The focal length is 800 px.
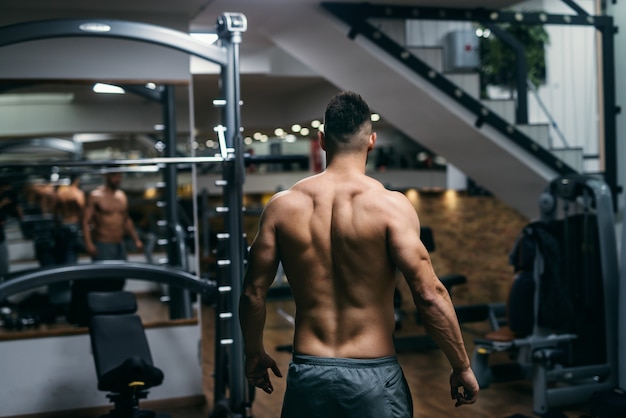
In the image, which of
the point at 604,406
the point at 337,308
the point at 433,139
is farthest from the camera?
the point at 433,139

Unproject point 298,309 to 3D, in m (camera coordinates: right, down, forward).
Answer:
(-0.04, 0.30, 2.37)

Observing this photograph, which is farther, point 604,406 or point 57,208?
point 57,208

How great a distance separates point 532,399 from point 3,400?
3.12 metres

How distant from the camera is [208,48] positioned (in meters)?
3.93

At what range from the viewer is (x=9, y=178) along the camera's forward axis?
7.16 metres

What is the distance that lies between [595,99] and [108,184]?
13.1ft

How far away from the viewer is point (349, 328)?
2289mm

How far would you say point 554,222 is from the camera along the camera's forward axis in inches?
197

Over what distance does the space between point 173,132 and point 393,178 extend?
19.6 ft

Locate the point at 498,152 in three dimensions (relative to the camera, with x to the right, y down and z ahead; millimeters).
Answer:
(1347, -410, 5820)

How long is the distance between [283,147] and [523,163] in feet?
35.3

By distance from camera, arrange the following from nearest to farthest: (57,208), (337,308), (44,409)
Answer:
(337,308), (44,409), (57,208)

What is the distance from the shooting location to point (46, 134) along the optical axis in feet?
22.2

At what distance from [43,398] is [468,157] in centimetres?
349

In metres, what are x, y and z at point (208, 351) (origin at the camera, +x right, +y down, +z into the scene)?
(-0.85, 1.15, 6.49)

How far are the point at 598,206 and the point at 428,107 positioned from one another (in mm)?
1520

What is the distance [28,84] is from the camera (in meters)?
4.80

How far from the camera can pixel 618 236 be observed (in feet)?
18.5

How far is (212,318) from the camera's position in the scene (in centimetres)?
845

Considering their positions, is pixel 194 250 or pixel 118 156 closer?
pixel 194 250

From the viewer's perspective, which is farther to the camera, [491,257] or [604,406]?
[491,257]

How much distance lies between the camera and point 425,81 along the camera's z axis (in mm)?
5570
